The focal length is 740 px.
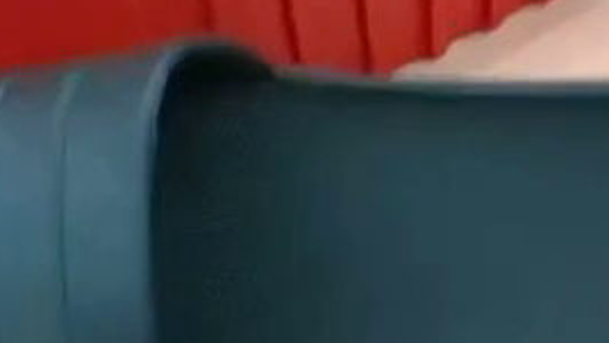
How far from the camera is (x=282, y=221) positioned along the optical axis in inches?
6.64

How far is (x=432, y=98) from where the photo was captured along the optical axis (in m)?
0.170

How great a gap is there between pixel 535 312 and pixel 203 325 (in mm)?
73

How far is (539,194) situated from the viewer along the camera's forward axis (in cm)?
16.4

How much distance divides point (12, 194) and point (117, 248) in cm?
2.7

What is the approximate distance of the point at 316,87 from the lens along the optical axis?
17.2cm

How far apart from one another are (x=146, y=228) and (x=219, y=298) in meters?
0.038

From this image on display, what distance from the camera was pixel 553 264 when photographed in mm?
162

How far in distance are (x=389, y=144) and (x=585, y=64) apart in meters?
0.182

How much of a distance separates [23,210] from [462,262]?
0.094 metres

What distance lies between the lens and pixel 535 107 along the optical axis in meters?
0.169

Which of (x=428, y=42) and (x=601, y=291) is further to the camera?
(x=428, y=42)

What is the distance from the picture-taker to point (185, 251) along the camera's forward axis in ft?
0.533

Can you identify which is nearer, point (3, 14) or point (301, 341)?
point (301, 341)

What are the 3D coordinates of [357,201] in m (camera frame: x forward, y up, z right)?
(0.169, -0.007, 0.012)

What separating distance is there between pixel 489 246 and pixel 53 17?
0.155 meters

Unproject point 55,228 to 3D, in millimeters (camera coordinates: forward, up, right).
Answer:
(139, -11, -48)

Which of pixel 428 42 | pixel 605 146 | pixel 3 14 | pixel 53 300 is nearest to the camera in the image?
pixel 53 300

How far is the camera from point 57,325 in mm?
139

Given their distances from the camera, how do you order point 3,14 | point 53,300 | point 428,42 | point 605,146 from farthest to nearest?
1. point 428,42
2. point 3,14
3. point 605,146
4. point 53,300

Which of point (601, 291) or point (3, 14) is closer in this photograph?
point (601, 291)

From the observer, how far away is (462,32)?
33.8 cm

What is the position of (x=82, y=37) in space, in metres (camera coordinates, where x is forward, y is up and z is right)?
(0.245, 0.044, -0.074)
